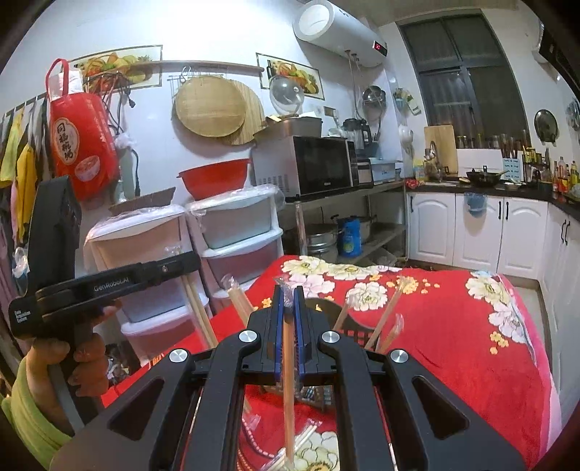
Input: Depth order question: does point (272, 98) come after the dark perforated metal holder @ (348, 326) going away from the camera? Write 1 for yes and 0 for no.
Output: 1
Input: Can you tell how far point (150, 356) is from the camera, in cm? A rough figure will do. Digits only.
Output: 62
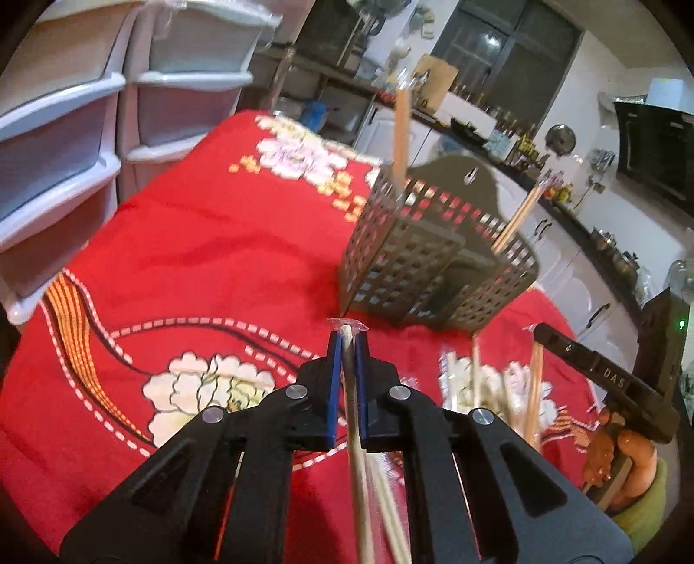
Input: Depth order question: does point (510, 139) come after the caddy @ (438, 260) going away from the camera? Write 1 for yes and 0 for no.
Output: 1
Input: Can you tell how far point (287, 381) is from the camera, in cm? A rough figure will do. Digits only.
Output: 17
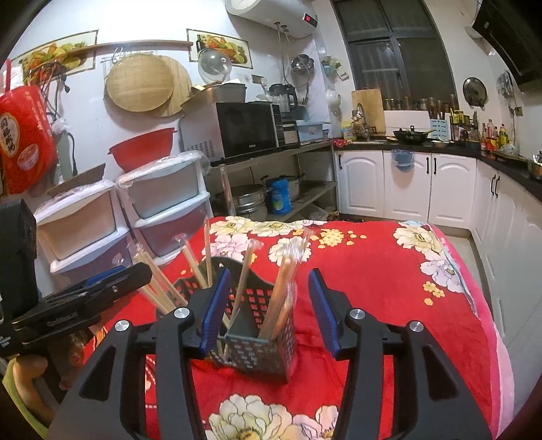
Input: Depth order question: does the microwave @ (247, 129) come after the dark perforated utensil holder @ (264, 352) going away from the camera? Write 1 for yes and 0 for no.
Output: 1
Input: Can you tell how far the red floral tablecloth @ (390, 288) is from the camera, in cm? A rough figure will do. Digits only.
Output: 33
